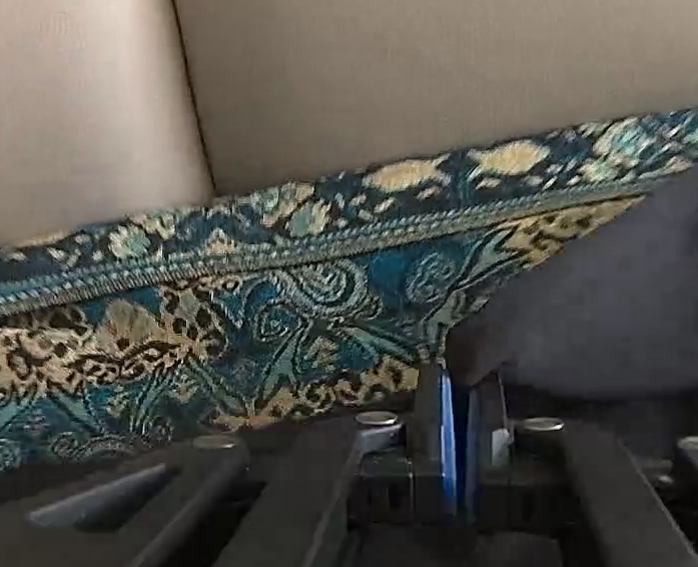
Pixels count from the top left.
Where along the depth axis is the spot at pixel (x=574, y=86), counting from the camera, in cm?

34.6 cm

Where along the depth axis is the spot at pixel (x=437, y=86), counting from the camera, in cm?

33.9 cm

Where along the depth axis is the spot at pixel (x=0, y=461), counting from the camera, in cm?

25.5 cm

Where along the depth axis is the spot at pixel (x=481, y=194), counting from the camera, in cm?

33.1 cm

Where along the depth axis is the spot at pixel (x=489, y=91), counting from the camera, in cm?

34.3 cm

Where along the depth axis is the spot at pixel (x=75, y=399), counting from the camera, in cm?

27.3 cm

